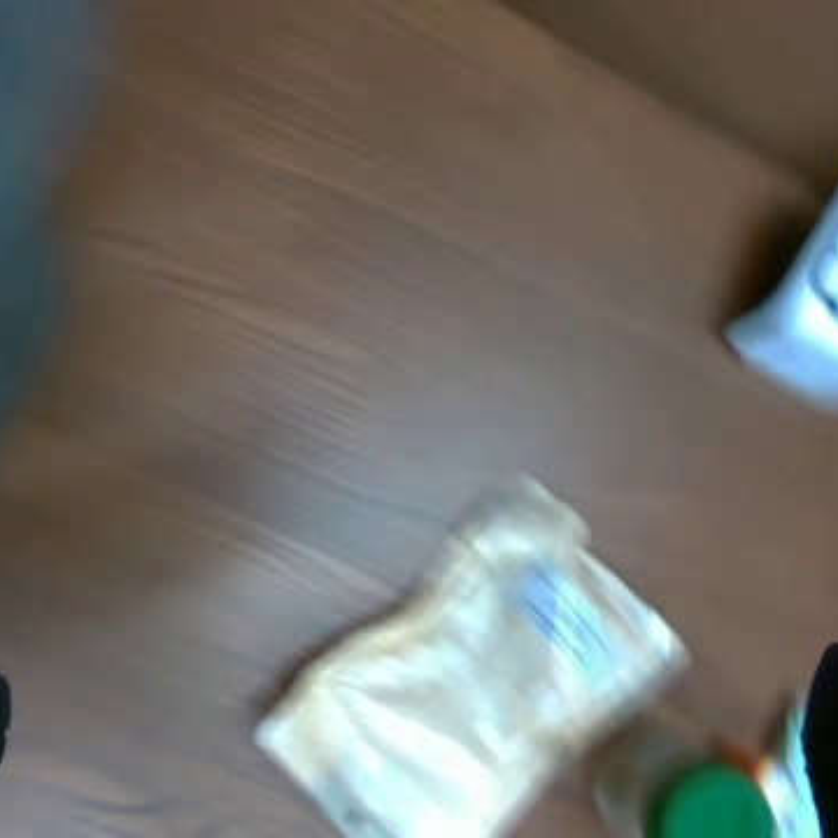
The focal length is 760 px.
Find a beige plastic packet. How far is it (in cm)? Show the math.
Pixel: (427, 725)
Edge pixels: (401, 611), (554, 775)
Size in the image = sqrt((554 - 401)^2 + (775 - 611)^2) = 224 px
Actual size: about 13.9 cm
Distance = focal length * actual size / size in the image = 760 * 13.9 / 224 = 47.2 cm
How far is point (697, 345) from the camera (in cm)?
50.9
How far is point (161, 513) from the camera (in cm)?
43.4
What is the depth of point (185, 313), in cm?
44.5
